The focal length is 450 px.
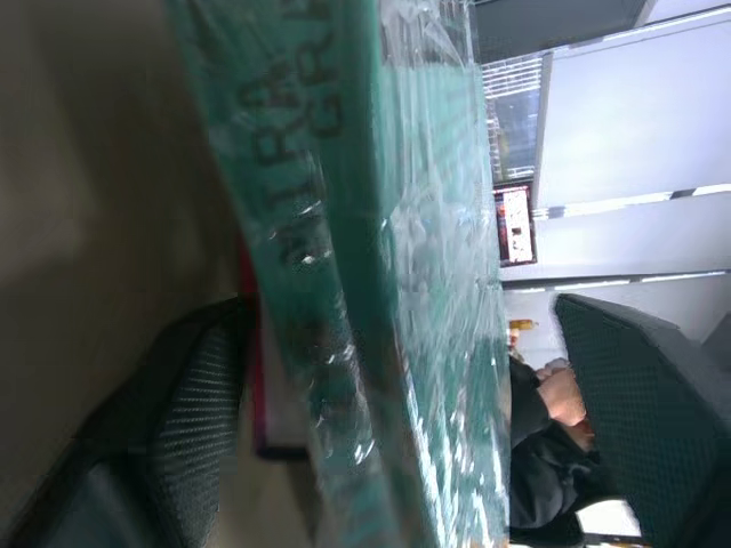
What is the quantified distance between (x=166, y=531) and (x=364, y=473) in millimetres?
35

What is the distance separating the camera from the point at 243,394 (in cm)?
9.3

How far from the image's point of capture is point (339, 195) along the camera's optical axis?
6.5 centimetres

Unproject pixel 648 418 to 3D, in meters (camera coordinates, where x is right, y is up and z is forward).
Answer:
(0.045, -0.023, 0.071)

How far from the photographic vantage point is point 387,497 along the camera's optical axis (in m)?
0.085

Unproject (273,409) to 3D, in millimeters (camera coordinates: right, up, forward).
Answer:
(-21, -30, 103)

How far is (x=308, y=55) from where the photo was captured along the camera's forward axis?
60 mm

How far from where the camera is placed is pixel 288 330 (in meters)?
0.072

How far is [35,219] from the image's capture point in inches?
2.80

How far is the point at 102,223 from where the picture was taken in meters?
0.082

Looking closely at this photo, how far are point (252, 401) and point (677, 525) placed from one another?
0.082 m

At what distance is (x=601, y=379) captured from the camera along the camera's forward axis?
8.6cm

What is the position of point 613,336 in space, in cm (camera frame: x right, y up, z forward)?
(4.5, -1.1, 8.1)

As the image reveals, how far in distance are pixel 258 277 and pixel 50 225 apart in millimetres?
36

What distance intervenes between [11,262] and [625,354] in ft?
0.328

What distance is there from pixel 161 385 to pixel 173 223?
44mm

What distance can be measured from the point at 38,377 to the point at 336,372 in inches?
1.82

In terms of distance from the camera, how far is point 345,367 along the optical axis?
0.074 meters
